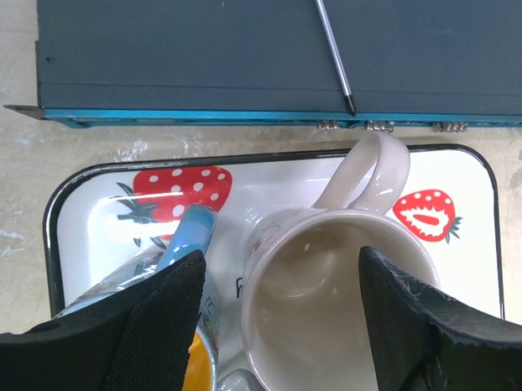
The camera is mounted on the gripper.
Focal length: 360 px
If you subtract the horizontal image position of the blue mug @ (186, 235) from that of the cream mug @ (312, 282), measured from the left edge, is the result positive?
Yes

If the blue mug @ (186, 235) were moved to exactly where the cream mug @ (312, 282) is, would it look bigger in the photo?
No

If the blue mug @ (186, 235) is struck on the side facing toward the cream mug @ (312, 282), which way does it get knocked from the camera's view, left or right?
Left

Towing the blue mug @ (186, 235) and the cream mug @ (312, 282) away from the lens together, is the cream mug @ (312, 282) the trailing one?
No

